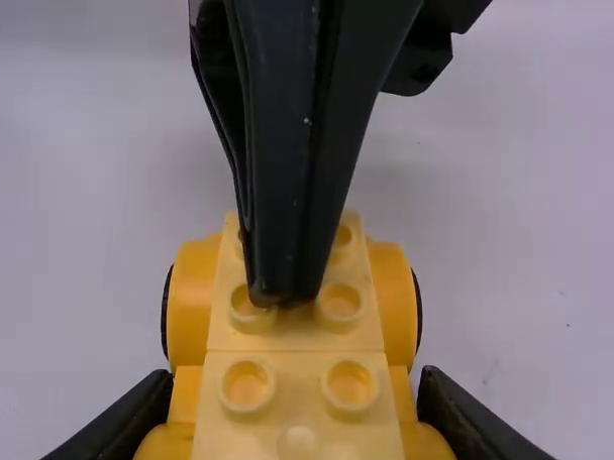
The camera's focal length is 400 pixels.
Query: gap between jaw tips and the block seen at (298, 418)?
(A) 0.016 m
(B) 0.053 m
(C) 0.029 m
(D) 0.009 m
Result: (C)
